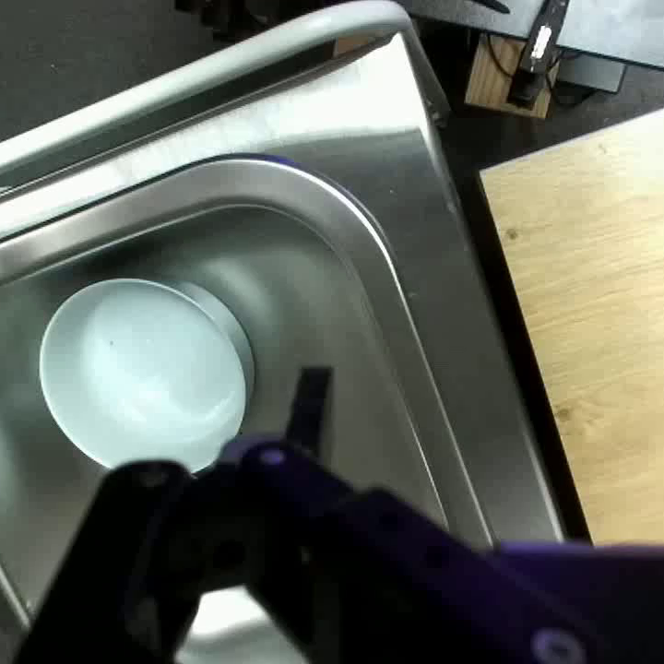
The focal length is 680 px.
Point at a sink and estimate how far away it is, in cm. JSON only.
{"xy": [308, 278], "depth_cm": 57.8}
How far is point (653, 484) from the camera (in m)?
0.438
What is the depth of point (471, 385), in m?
0.436
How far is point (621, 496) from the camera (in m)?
0.442
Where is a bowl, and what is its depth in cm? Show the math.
Position in the image: (142, 373)
Endpoints: (38, 370), (250, 377)
Size in pixels = √((250 - 38)² + (377 - 370)²) = 212 px
True size ≈ 17.3 cm
Depth = focal length · true size / size in pixels = 680 · 17.3 / 212 = 55.5 cm
